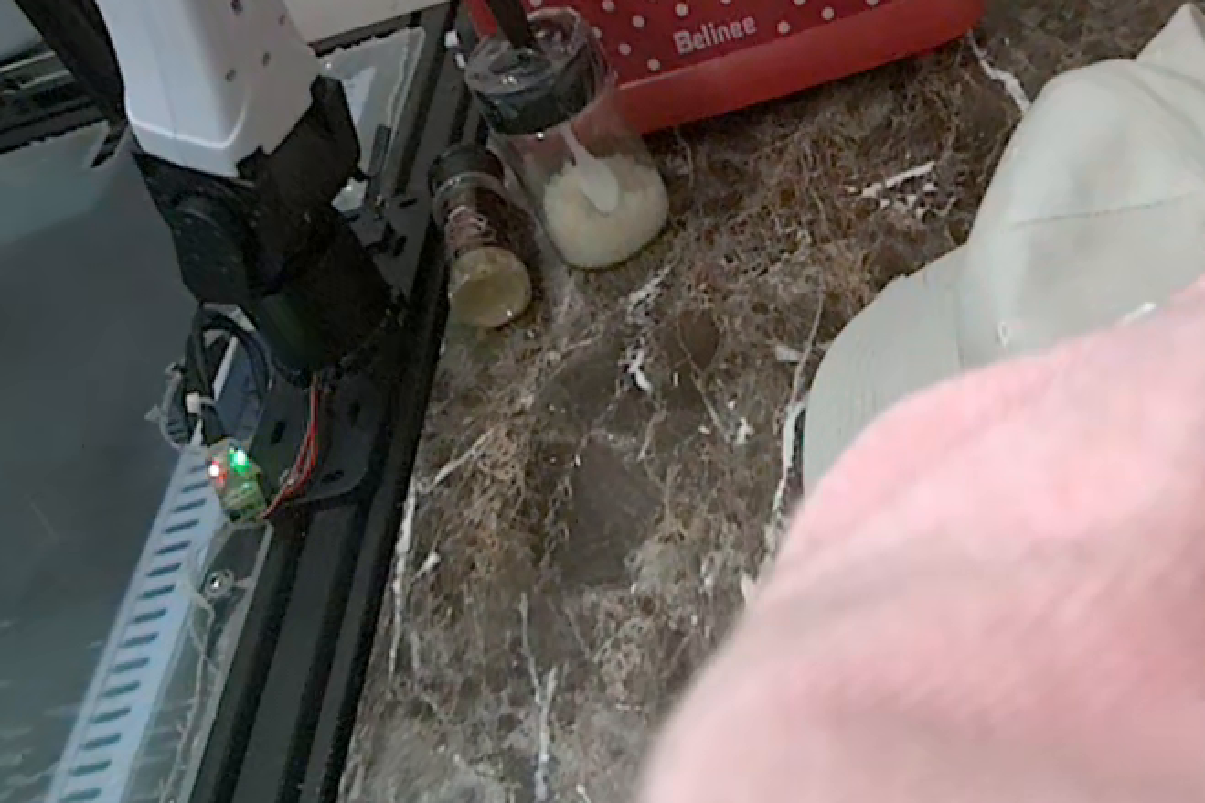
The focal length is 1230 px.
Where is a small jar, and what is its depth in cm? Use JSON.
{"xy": [553, 97], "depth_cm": 56.5}
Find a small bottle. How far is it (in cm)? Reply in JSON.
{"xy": [490, 288], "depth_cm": 60.3}
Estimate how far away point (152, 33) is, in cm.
47.0
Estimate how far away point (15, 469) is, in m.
0.646
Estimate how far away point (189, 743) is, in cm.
49.1
